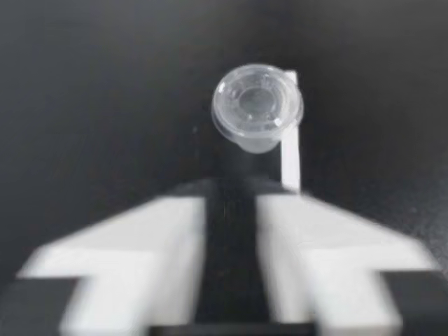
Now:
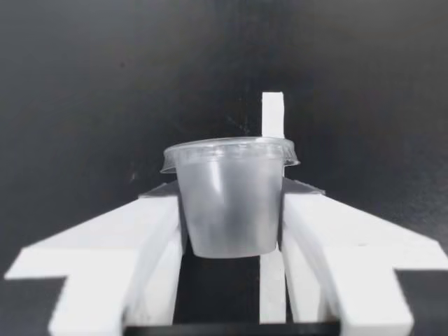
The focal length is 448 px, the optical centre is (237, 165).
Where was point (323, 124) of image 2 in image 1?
[324, 89]
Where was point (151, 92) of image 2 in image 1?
[204, 71]
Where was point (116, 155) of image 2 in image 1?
[183, 113]
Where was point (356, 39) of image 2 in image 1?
[348, 30]
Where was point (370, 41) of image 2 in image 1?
[358, 31]
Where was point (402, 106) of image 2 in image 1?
[379, 76]
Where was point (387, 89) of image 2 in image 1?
[369, 65]
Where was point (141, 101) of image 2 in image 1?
[197, 77]
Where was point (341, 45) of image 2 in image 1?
[337, 35]
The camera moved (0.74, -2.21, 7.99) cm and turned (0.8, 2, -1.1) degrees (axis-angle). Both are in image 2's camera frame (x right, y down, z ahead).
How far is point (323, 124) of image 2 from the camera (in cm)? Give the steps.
In image 1: (324, 89)
Lens distortion: small
Corrected for the turn = (324, 89) rotated by (-0.8, -2, 1.1) degrees = (309, 97)
Parallax in y = 97 - 124 = -27 px
Pixels from centre = 97 - 165 = -68 px
Depth = (focal length * move down - pixels from centre * move ahead) / parallax = (448 * (-2.21) - (-68) * 7.99) / (-27) = (-990.08 - (-543.32)) / (-27) = -446.76 / (-27) = 16.5 cm
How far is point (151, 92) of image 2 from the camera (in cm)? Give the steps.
In image 1: (204, 71)
Lens distortion: small
Corrected for the turn = (204, 71) rotated by (-0.8, -2, 1.1) degrees = (190, 76)
Parallax in x = 190 - 151 = 39 px
Pixels from centre = 190 - 237 = -47 px
Depth = (focal length * move right - pixels from centre * move ahead) / parallax = (448 * 0.74 - (-47) * 7.99) / 39 = (331.52 - (-375.53)) / 39 = 707.05 / 39 = 18.1 cm
